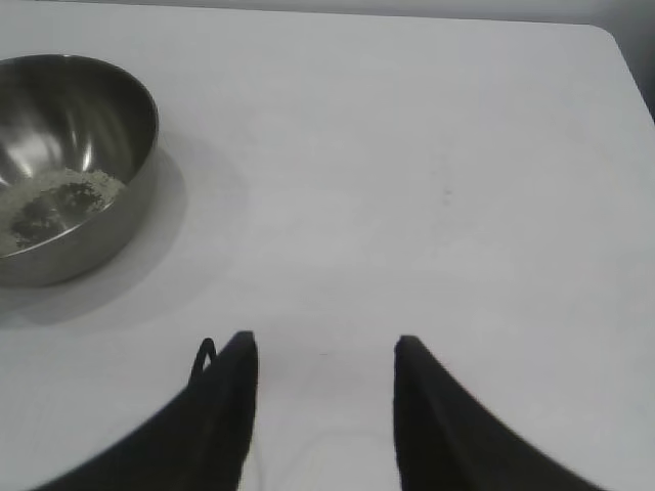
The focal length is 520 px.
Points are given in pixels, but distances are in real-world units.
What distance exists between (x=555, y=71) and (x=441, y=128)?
151 mm

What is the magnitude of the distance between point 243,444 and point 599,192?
400 millimetres

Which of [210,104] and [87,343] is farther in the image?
[210,104]

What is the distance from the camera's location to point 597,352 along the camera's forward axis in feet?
1.100

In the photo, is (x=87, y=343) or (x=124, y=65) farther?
(x=124, y=65)

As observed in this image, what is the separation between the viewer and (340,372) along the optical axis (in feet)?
1.067

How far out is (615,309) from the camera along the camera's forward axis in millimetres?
355

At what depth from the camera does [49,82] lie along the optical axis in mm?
402

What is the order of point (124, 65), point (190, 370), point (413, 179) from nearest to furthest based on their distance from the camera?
point (190, 370) < point (413, 179) < point (124, 65)

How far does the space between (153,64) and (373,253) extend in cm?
31.3

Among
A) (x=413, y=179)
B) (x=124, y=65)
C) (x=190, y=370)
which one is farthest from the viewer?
(x=124, y=65)

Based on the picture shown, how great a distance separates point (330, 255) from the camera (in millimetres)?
381

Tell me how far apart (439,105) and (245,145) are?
184 millimetres

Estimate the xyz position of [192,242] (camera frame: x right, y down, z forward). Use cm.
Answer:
(-10.2, 0.6, 38.8)

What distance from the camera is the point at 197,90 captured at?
502 millimetres

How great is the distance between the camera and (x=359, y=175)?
1.419ft

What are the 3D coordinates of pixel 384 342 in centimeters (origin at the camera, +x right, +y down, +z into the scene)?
(3.4, 7.0, 33.8)

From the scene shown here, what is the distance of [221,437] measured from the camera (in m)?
0.084

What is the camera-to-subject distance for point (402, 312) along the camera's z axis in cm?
35.2

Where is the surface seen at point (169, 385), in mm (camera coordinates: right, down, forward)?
(-98, 92, 320)

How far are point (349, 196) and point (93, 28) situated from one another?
363mm

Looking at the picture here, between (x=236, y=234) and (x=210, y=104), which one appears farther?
(x=210, y=104)

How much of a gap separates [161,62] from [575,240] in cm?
41.6
